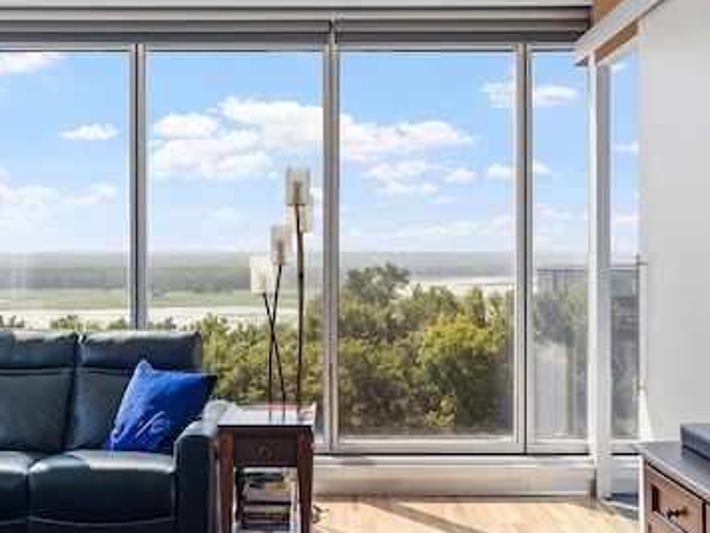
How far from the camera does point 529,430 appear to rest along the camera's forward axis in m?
5.30

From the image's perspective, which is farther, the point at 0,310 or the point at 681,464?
the point at 0,310

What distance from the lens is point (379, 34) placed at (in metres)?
5.25

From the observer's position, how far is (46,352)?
4.48 m

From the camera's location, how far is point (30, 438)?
4.24 meters

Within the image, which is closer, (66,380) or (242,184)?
(66,380)

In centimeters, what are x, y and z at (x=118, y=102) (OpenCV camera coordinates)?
(-138, -95, 530)

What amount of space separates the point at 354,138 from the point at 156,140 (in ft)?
3.80

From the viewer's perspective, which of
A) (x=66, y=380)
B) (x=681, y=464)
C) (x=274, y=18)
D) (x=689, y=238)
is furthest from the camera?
(x=274, y=18)

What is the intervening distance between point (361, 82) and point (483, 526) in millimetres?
2573

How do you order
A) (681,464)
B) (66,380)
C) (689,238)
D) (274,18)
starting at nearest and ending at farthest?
(681,464) → (689,238) → (66,380) → (274,18)

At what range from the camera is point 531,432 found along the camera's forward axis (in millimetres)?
5312

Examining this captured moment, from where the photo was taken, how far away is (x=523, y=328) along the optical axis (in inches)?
209

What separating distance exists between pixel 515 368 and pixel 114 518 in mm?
2540

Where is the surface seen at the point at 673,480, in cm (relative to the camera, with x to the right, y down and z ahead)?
(88, 59, 254)

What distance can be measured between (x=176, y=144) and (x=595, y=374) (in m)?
2.74

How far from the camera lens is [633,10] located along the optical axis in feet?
13.8

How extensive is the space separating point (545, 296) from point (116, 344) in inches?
96.9

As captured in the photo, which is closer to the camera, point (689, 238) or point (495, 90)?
point (689, 238)

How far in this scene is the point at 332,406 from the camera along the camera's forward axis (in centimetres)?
529

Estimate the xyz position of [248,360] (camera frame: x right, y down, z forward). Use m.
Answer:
(-0.62, 0.55, 5.30)

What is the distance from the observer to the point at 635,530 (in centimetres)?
449

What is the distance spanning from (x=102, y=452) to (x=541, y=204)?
283 centimetres
